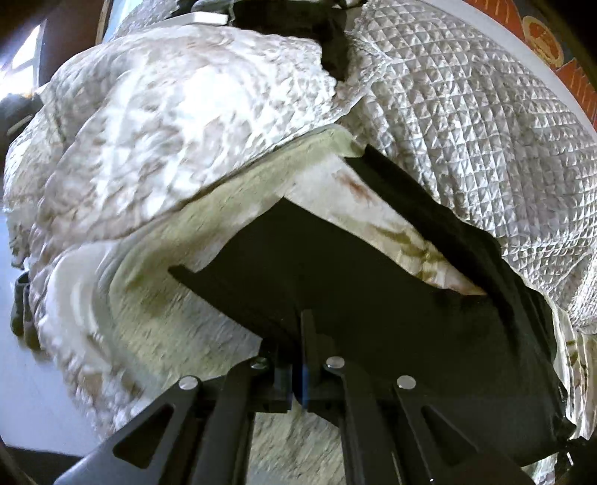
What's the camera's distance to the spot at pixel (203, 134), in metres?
The camera is 0.163 m from the spot at pixel (203, 134).
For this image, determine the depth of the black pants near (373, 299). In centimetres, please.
Close to 17.1 cm.
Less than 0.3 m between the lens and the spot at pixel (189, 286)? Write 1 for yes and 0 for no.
1
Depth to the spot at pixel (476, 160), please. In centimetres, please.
33.8 cm or so.
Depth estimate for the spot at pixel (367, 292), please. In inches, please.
Roughly 6.8 in.
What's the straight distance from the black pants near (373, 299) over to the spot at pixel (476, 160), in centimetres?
Roughly 42.9 cm in a straight line.
